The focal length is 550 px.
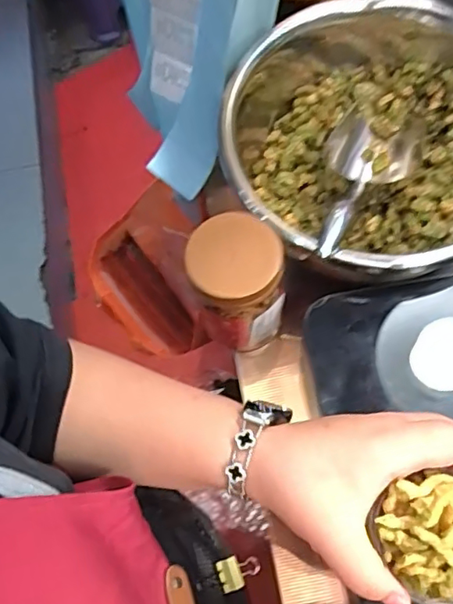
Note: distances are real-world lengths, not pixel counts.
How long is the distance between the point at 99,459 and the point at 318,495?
0.139 metres

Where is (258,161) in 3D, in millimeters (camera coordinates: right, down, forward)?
(37, -139, 602)

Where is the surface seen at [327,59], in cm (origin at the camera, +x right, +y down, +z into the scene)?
(10.7, -23.9, 60.2)

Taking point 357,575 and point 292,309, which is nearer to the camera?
point 357,575

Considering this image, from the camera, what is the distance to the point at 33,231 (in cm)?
169.5

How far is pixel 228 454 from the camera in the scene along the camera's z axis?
30.7 cm

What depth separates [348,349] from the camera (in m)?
0.447

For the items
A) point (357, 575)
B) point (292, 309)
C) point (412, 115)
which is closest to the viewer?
point (357, 575)

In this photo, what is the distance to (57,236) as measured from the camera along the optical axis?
5.404 ft

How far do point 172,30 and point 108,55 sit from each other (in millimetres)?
1580

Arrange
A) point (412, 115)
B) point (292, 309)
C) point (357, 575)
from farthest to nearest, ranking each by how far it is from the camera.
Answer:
1. point (292, 309)
2. point (412, 115)
3. point (357, 575)

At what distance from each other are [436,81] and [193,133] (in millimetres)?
244

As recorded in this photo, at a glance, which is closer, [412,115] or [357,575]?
[357,575]

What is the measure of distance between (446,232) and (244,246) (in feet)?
0.617

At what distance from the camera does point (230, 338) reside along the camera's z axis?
0.511 meters

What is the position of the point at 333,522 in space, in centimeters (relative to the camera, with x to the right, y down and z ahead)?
(5.7, 11.9, 27.7)

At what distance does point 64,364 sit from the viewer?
360mm

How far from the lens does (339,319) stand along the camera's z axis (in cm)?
46.7

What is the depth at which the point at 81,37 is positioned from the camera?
2.014 meters

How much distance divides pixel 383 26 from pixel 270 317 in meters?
0.315

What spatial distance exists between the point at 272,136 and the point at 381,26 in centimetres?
14.4

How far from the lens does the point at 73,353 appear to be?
0.363 m
